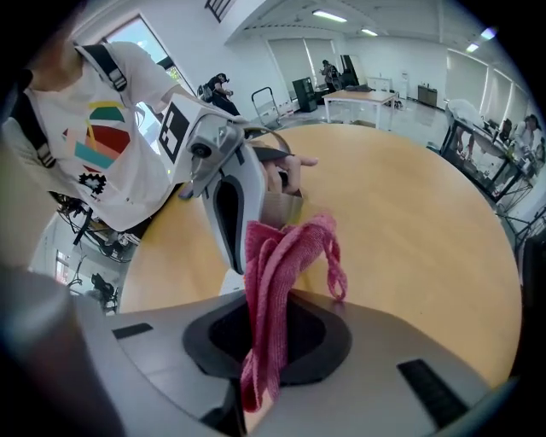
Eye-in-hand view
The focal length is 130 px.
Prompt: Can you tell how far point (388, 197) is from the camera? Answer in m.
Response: 0.127 m

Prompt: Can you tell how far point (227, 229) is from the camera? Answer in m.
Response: 0.111 m

